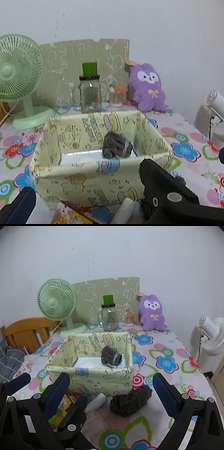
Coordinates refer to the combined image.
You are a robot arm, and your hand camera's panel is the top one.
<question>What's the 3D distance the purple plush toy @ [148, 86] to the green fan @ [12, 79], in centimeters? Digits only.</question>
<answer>47.2</answer>
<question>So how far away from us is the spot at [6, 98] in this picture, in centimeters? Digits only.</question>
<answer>40.1</answer>
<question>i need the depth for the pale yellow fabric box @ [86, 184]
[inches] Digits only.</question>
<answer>7.2</answer>
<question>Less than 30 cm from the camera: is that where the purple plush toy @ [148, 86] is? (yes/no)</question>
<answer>no</answer>
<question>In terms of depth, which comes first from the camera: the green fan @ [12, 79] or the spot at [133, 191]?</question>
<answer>spot at [133, 191]</answer>
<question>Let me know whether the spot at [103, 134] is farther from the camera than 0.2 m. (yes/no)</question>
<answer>yes</answer>
